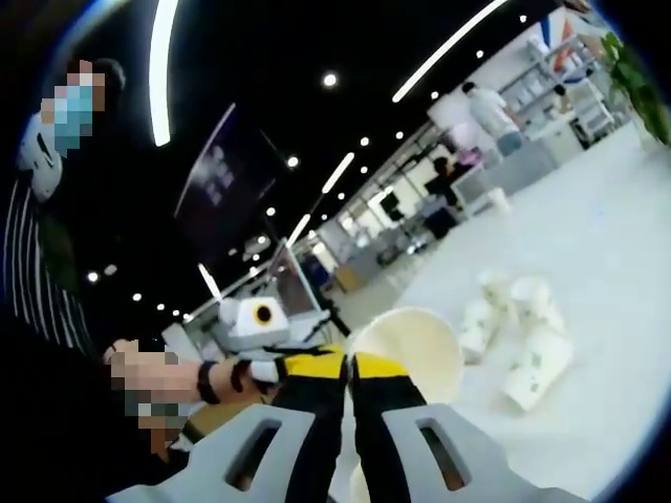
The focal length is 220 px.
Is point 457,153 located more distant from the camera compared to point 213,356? No
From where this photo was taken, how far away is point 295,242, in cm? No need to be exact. 562
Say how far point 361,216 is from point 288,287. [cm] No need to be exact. 480
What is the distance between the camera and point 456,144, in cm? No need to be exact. 254
